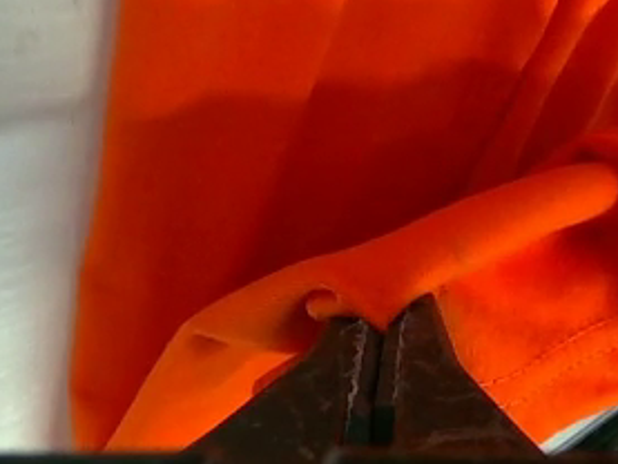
**how far away is point <313, 418> from the camera in this shot
Report lengths in centimetres.**
9.0

**how far away is point <14, 204> from the camera in this shot
Report lengths in centimetres.**
16.1

**how far away is point <83, 188> from the camera in this shot
Report lengths in centimetres.**
16.9

**how far away is point <431, 30> from the camera in this shot
Report lengths in centimetres.**
19.4

